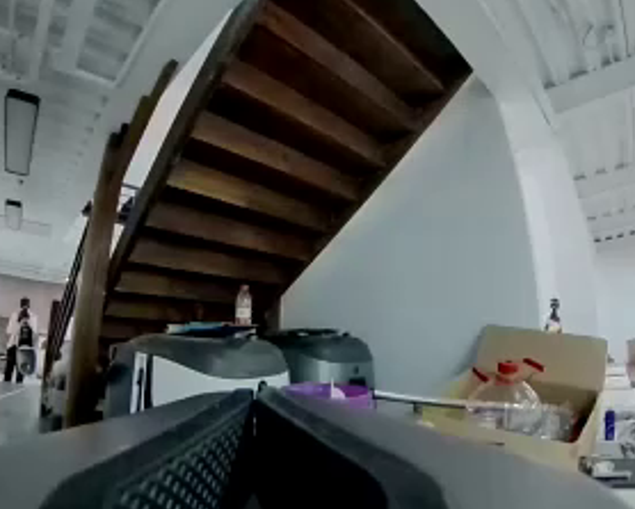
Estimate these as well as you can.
Can the camera see the machine right now? (Y/N)
Y

